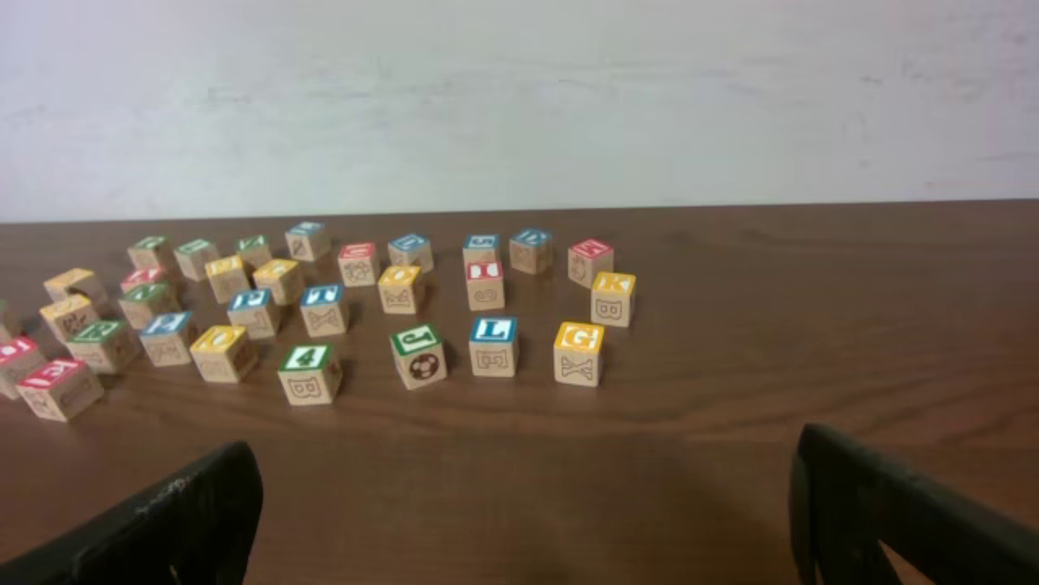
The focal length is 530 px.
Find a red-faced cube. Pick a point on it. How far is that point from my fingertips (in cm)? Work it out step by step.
Where the fingertips would meet: at (513, 483), depth ≈ 9.5 cm
Red-faced cube: at (59, 389), depth ≈ 35.1 cm
Ahead = object depth − fingertip depth = 35.1 − 9.5 = 25.6 cm
Right of the fingertips ≈ -30.6 cm
Down from the fingertips ≈ 3.2 cm
Straight-line distance = √(ahead² + right² + down²) = √(25.6² + (-30.6)² + 3.2²) = 40.0 cm
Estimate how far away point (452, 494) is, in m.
0.291
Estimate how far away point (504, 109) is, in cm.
56.7
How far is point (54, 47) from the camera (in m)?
0.581
